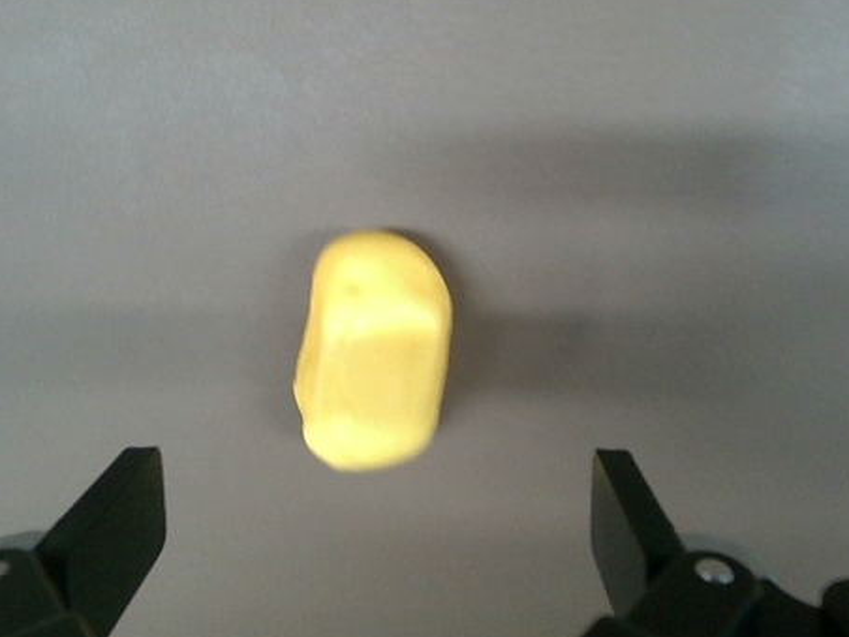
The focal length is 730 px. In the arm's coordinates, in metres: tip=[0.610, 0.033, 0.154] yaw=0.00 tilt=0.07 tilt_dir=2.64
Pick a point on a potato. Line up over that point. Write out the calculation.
Potato: at (372, 374)
Where the gripper would land: (413, 382)
Error right in the picture ≈ -0.014 m
Error up in the picture ≈ 0.004 m
Picture right, in the arm's axes = (cos(yaw), sin(yaw)) = (cos(0.00), sin(0.00)) = (1.000, 0.000)
Picture up, in the arm's axes = (-sin(yaw), cos(yaw)) = (0.000, 1.000)
Move = error right * picture right + error up * picture up = -0.014 * (1.000, 0.000) + 0.004 * (0.000, 1.000) = (-0.014, 0.004) m
Goal = tip + move = (0.610, 0.033) + (-0.014, 0.004) = (0.596, 0.037) m
Distance to move = sqrt((-0.014)^2 + 0.004^2) = 0.015 m
Already lined up (within 0.02 m)? 0.015 < 0.02, so yes
